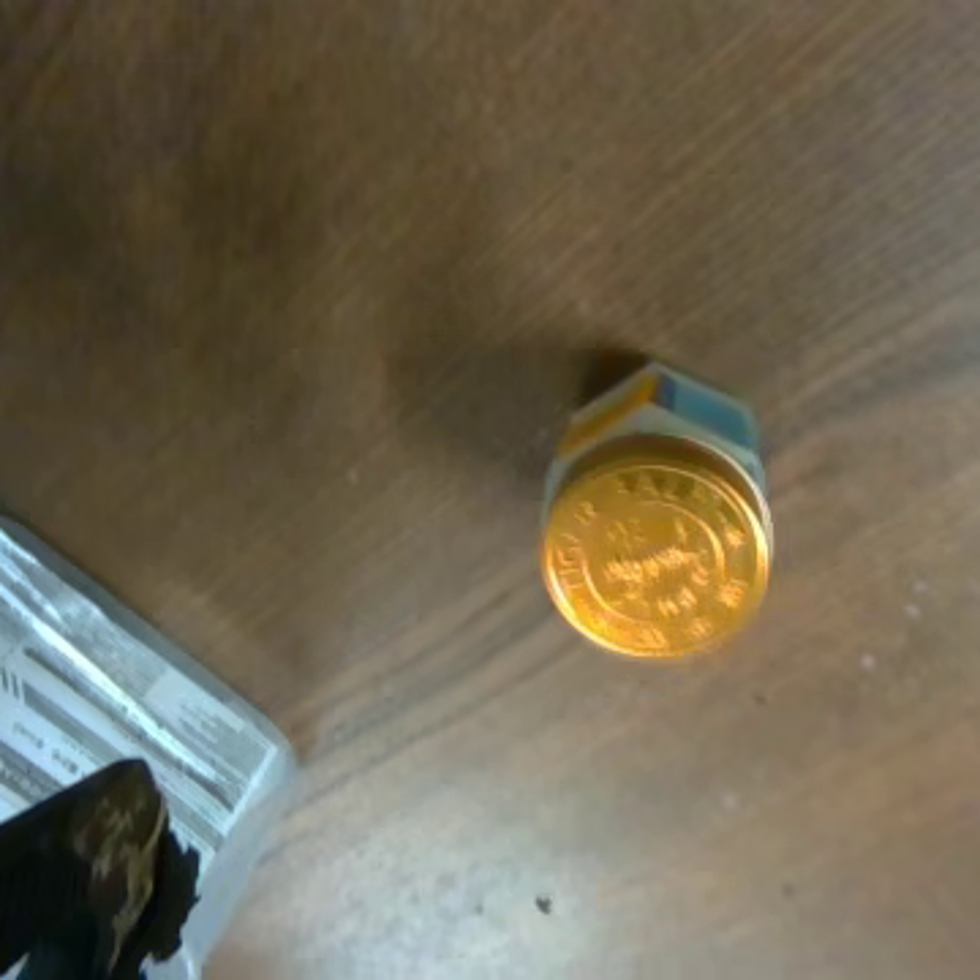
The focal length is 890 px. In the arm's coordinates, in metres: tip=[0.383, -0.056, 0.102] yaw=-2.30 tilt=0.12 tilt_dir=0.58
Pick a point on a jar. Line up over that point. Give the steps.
Jar: pixel (654, 545)
Going straight down, the gripper lands at: (632, 559)
Error right in the picture ≈ 0.004 m
Error up in the picture ≈ 0.003 m
Picture right, in the arm's axes = (cos(yaw), sin(yaw)) = (cos(-2.30), sin(-2.30)) = (-0.666, -0.746)
Picture up, in the arm's axes = (-sin(yaw), cos(yaw)) = (0.746, -0.666)
Move = error right × picture right + error up × picture up = 0.004 × (-0.666, -0.746) + 0.003 × (0.746, -0.666) = (0.000, -0.005) m
New position = tip + move = (0.383, -0.056) + (0.000, -0.005) = (0.383, -0.061) m
Length of the move = √(0.000² + (-0.005)²) = 0.005 m
Lined up already (within 0.02 m)? 0.005 < 0.02, so yes
